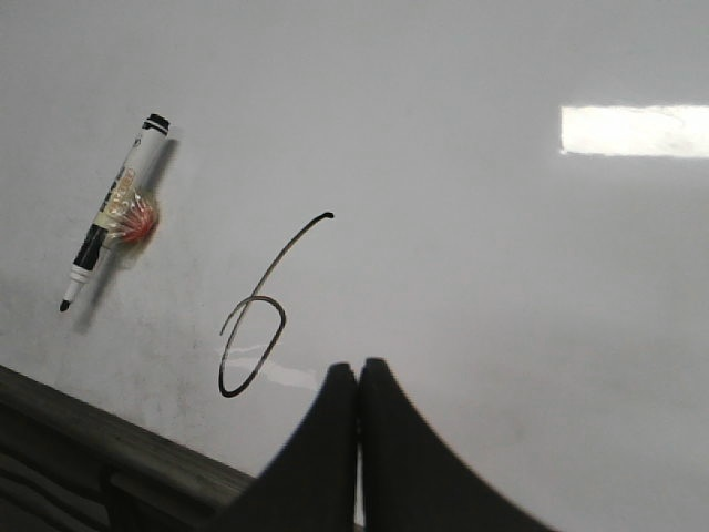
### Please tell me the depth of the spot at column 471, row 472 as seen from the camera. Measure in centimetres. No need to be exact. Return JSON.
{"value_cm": 7}

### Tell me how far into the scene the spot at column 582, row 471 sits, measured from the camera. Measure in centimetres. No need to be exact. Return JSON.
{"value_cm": 21}

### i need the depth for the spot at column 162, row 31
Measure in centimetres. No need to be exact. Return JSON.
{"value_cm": 42}

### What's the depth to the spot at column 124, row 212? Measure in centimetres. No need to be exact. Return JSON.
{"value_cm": 35}

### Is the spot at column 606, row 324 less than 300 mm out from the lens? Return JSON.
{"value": true}

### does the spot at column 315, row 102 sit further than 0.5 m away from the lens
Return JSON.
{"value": false}

